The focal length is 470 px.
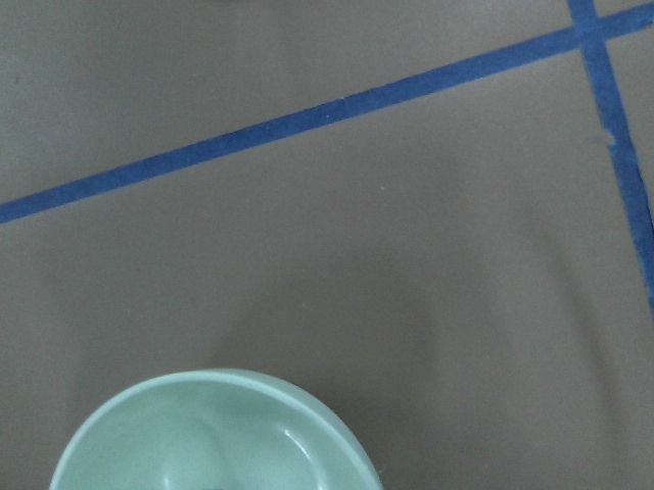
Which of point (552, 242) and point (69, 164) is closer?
point (552, 242)

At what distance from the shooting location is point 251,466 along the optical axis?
0.706 feet

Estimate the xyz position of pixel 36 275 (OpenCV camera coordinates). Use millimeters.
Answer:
(-150, 16, 242)

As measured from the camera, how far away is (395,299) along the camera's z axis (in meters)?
0.210

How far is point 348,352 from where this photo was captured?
214 mm

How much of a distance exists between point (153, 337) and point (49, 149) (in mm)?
110

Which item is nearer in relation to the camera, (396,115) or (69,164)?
(396,115)

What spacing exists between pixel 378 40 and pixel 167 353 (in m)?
0.177

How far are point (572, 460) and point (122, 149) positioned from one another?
0.818 ft

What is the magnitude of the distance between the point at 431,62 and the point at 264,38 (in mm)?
78

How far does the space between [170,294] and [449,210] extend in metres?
0.137

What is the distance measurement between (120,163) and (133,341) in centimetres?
8.8

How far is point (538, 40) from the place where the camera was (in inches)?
7.83

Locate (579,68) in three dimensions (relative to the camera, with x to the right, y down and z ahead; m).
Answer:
(0.105, -0.073, 0.196)

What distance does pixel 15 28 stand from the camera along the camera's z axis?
0.243 m

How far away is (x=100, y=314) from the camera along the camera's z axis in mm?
235

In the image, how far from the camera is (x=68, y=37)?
237 mm

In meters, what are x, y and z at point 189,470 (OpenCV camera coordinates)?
(-0.063, 0.103, 0.215)

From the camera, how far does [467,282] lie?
0.205 metres

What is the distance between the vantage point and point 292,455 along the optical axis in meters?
0.214
